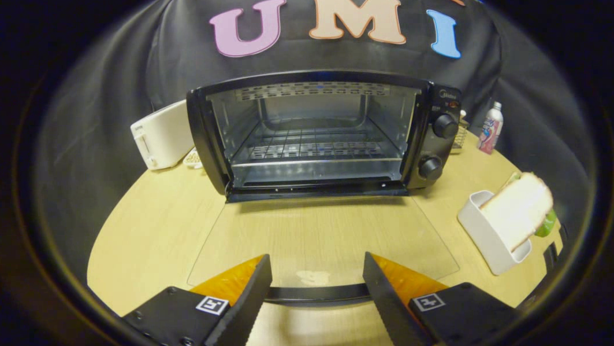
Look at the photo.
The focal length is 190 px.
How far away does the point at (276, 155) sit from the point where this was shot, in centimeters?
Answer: Roughly 29.8 cm.
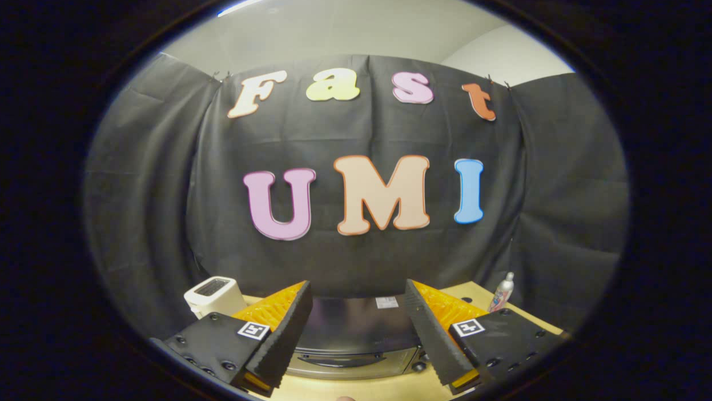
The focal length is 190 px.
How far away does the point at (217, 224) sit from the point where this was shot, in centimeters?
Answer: Roughly 63.1 cm.
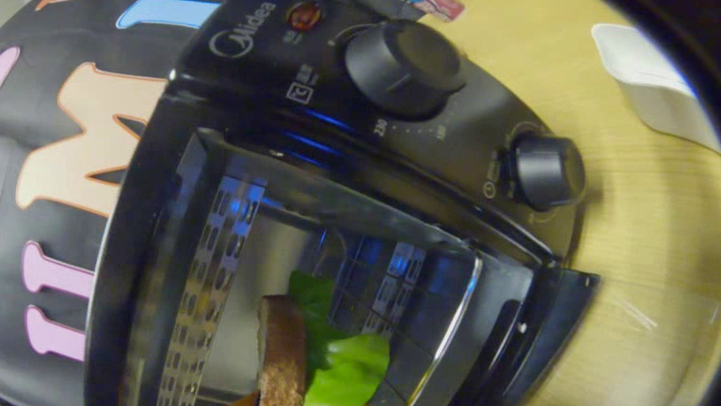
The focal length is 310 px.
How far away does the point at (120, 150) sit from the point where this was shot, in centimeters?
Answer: Roughly 43.6 cm.
